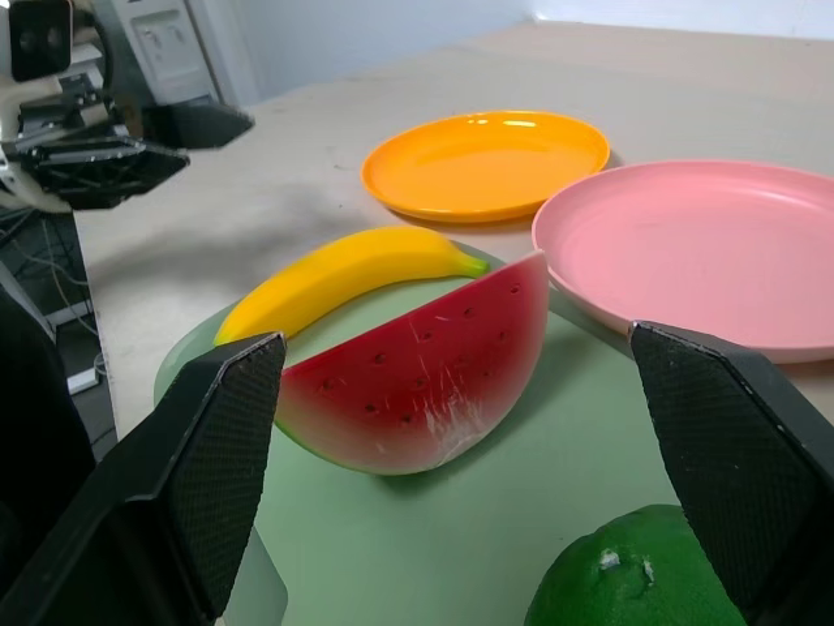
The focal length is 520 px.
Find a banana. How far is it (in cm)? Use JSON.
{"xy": [372, 260], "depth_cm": 30.1}
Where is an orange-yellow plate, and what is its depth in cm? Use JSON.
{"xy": [478, 166], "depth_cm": 42.7}
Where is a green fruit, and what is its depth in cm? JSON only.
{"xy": [641, 573], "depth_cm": 12.1}
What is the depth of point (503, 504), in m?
0.183
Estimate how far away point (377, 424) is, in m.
0.176
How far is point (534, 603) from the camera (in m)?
0.135
